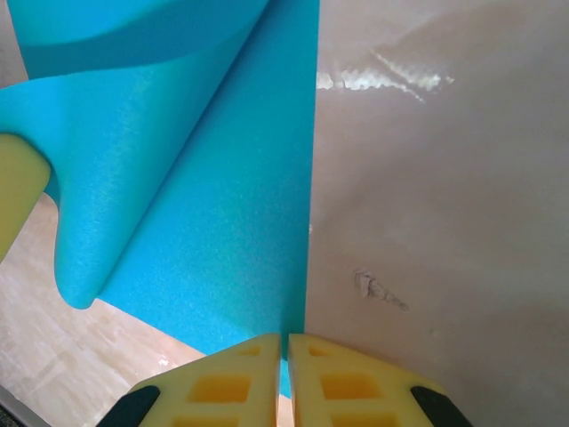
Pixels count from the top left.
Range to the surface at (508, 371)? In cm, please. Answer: I'd say 6.4cm.
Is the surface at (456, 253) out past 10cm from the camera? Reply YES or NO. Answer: NO
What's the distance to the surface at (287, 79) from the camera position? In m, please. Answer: About 0.065m.
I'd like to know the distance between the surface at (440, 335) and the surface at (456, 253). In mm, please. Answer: My estimate is 18mm.
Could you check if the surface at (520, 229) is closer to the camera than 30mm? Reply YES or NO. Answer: NO
